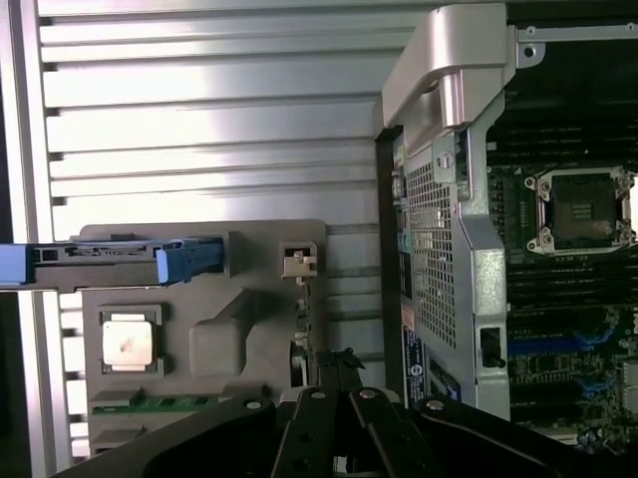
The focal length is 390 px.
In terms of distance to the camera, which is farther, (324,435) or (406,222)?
(406,222)

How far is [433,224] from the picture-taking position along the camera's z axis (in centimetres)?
24.8

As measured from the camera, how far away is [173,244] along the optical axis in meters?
0.220

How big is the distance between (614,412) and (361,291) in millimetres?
254

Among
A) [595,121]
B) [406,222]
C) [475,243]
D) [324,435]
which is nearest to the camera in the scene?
[324,435]

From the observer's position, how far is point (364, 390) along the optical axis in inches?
4.38

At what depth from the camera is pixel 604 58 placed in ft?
0.729

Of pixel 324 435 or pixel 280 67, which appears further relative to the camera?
pixel 280 67

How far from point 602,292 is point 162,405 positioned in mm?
398

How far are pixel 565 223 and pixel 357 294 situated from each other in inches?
7.64

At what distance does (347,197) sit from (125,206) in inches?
7.96

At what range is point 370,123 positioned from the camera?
35.5cm

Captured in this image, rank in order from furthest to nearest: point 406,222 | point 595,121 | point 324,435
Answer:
1. point 595,121
2. point 406,222
3. point 324,435

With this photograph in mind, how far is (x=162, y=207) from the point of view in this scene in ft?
1.165

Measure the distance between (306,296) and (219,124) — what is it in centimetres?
18.1

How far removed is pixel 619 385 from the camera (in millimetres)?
349

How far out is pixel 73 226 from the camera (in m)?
0.354

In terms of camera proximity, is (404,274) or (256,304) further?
(256,304)

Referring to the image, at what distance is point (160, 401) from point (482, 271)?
29.2 cm

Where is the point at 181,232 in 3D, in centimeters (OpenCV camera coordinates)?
(-12.2, -1.0, 35.0)

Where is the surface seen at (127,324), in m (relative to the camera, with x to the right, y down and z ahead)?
(-0.164, 0.069, 0.335)

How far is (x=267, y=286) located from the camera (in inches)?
13.92

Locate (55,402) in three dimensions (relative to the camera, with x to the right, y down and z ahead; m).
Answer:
(-0.242, 0.147, 0.357)
